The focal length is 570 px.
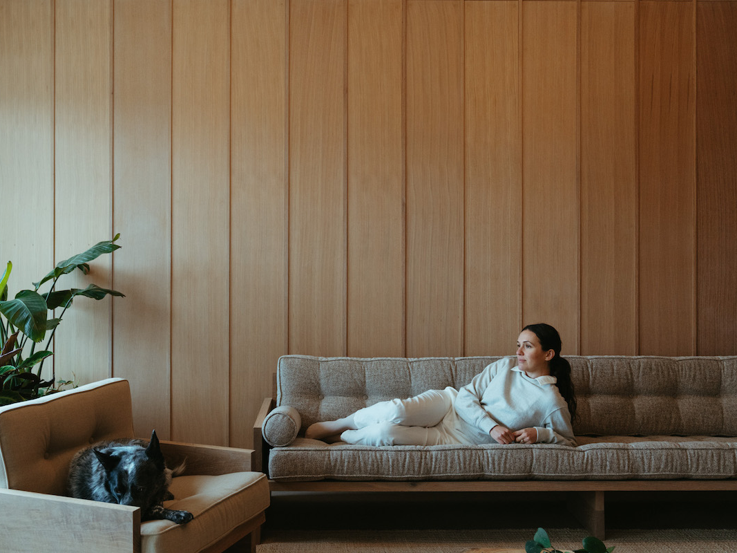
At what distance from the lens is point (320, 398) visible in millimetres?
3067

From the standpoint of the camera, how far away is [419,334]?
3.43 metres

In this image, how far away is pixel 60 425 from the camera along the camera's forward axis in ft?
6.65

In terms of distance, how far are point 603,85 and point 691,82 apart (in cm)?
54

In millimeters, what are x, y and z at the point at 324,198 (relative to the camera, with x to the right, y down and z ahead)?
(-261, -468, 3407)

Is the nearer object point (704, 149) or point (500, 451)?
point (500, 451)

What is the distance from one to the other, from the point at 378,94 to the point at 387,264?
3.33ft

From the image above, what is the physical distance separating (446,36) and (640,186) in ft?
4.85

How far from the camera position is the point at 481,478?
8.55ft

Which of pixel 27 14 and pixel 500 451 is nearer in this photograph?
pixel 500 451

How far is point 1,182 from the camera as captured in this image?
3370 millimetres

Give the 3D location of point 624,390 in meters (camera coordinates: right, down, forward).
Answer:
(1.38, 0.62, 3.14)

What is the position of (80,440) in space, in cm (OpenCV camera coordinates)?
(-110, 63, 215)

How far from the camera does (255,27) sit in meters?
3.39

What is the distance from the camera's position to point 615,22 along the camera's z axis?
3.50 m

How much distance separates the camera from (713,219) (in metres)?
3.53

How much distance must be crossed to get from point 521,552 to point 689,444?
1.44m

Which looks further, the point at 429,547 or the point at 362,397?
the point at 362,397

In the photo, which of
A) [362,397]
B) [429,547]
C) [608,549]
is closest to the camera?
[608,549]

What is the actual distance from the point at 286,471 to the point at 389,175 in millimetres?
1787

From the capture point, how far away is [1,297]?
280cm

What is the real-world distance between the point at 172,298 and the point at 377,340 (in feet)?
4.10

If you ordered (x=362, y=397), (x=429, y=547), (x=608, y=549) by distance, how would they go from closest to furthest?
(x=608, y=549) → (x=429, y=547) → (x=362, y=397)
